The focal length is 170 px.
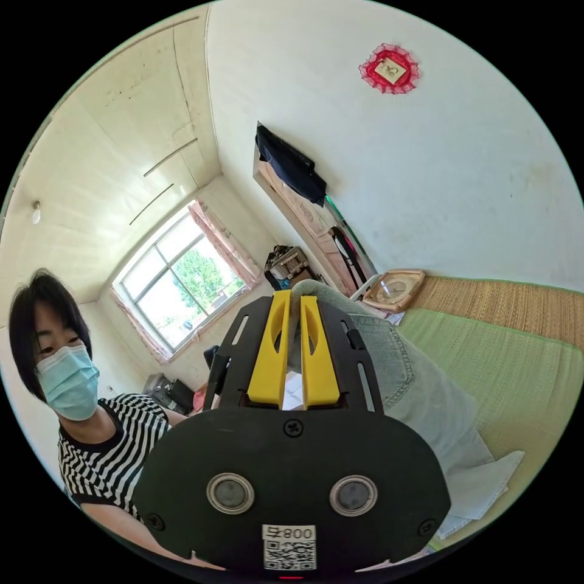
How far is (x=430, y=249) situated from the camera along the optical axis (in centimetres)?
83.8

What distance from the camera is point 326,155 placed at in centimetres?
96.5

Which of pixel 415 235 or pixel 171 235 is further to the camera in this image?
pixel 171 235

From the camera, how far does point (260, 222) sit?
321.9 centimetres

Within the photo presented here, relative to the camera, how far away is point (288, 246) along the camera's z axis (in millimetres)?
3030

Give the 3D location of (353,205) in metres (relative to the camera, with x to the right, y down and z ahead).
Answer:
(0.457, -0.701, 1.179)

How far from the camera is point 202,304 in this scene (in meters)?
3.270

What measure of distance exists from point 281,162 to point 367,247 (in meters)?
1.063

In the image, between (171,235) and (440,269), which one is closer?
(440,269)

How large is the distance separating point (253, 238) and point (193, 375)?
3314mm

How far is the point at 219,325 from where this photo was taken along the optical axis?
3306 millimetres

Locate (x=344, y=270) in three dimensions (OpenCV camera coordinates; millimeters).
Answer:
(660, -340, 2205)

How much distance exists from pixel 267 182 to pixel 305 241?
1060 mm

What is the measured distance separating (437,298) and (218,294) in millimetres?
3498

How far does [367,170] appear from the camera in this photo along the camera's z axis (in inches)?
32.60

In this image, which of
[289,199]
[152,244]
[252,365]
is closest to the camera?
[252,365]

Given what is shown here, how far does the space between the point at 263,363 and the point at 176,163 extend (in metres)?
3.294

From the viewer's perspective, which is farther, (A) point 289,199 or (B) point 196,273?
(B) point 196,273

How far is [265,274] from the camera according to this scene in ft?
9.744

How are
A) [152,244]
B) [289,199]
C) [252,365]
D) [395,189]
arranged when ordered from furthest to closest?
[152,244], [289,199], [395,189], [252,365]

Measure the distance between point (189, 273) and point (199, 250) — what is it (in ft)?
1.668

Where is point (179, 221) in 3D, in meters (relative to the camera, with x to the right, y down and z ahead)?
(-2.463, -1.579, 2.948)

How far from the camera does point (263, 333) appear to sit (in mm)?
84
